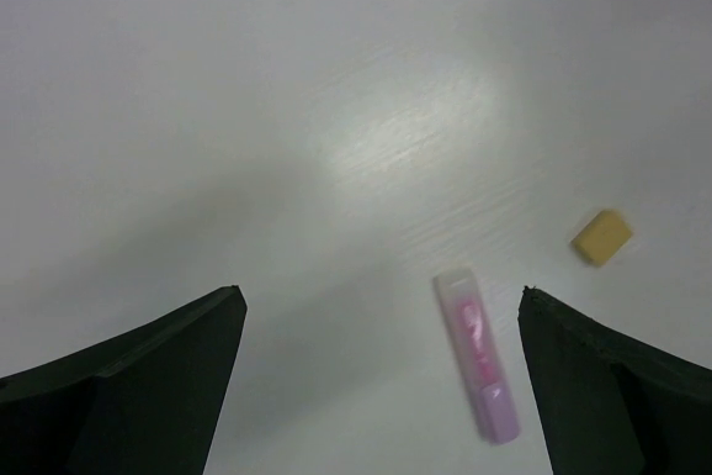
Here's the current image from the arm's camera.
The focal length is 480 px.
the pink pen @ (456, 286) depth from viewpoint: 30.1 cm
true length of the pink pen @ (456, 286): 11.8 cm
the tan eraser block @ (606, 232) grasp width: 3.4 cm
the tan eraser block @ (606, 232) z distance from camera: 30.5 cm
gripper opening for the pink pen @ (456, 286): 2.5 cm
